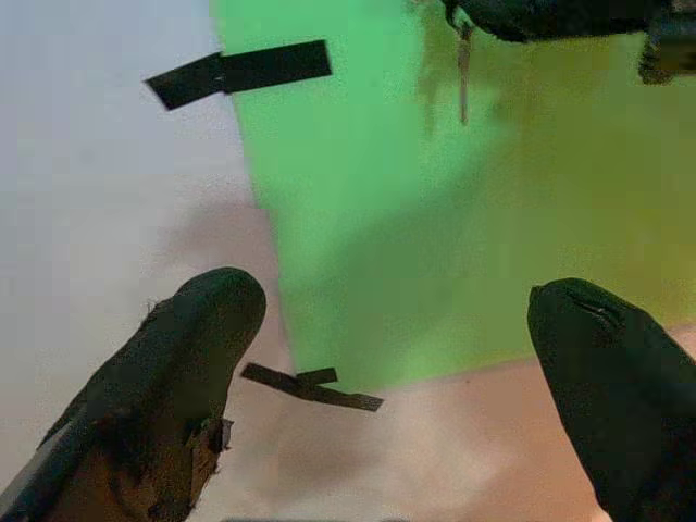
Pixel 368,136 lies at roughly 24.9 centimeters from the camera.
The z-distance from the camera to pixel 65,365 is 29.4 centimeters.
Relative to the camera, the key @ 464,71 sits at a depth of 23.7 centimeters.
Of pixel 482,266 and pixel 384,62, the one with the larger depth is pixel 482,266.
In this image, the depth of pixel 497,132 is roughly 25.9 centimeters.
